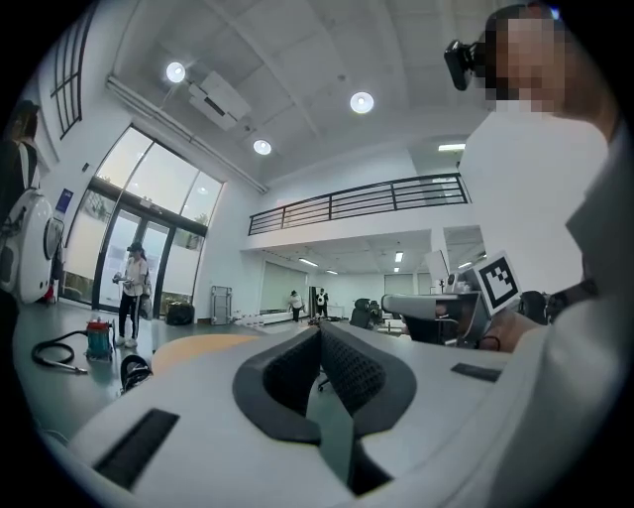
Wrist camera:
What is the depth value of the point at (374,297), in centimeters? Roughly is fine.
The camera is 653 centimeters from the point at (374,297).
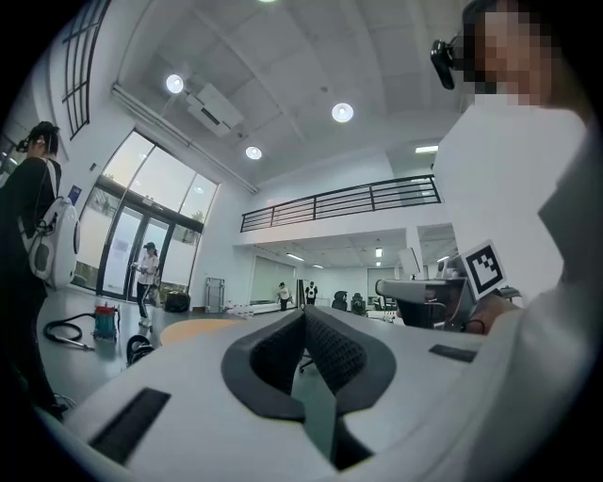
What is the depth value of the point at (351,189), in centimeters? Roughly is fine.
The camera is 324 centimeters from the point at (351,189).
